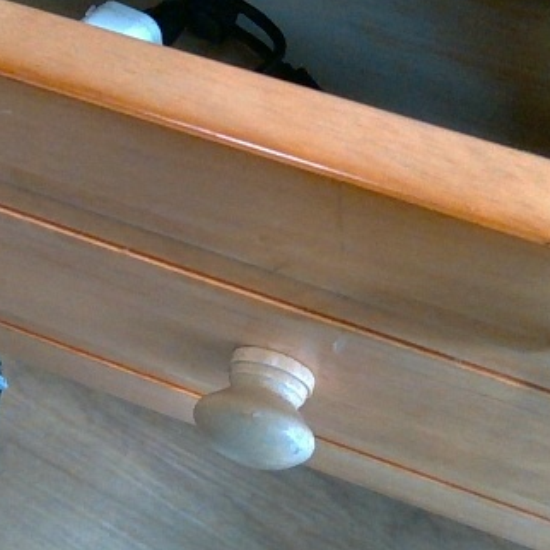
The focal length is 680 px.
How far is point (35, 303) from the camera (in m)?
0.165
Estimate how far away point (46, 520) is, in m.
0.433
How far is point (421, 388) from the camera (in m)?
0.124
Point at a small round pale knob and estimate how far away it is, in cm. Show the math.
Location: (251, 422)
Edge pixels: (254, 347), (254, 467)
Apparent size = 467 - 347 = 120 px
Real size ≈ 2.3 cm
Depth = focal length · real size / apparent size = 680 · 2.3 / 120 = 13.0 cm
